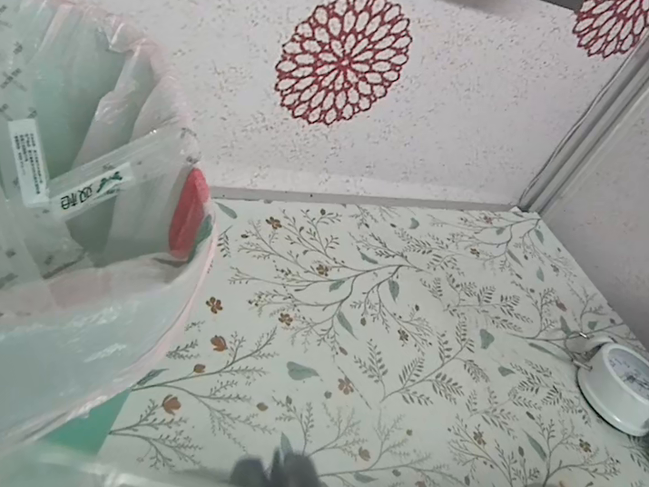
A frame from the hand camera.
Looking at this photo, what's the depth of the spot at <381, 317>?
Around 26.8 inches.
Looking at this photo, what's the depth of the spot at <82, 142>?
Around 13.8 inches.
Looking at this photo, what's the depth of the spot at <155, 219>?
Around 11.7 inches.
